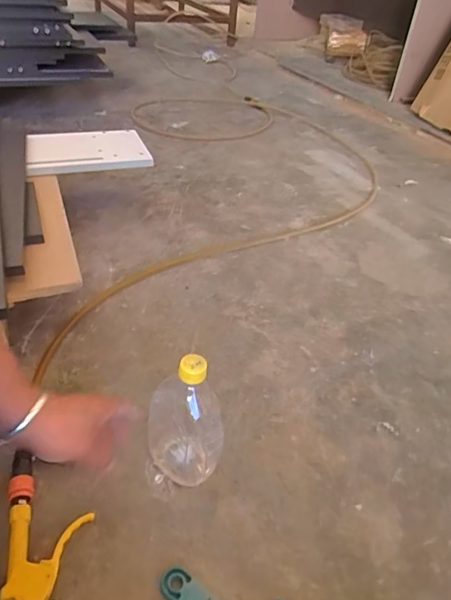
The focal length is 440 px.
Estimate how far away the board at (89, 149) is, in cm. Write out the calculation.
Edges: (25, 155), (148, 149)
Actual size ≈ 28.7 cm
Size in the image = √((148 - 25)² + (155 - 149)²) = 123 px
Depth = focal length × actual size / size in the image = 440 × 28.7 / 123 = 102.7 cm
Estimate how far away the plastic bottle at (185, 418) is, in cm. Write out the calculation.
Edges: (190, 353), (185, 487)
Actual size ≈ 16.3 cm
Size in the image = √((190 - 185)² + (487 - 353)²) = 134 px
Depth = focal length × actual size / size in the image = 440 × 16.3 / 134 = 53.5 cm
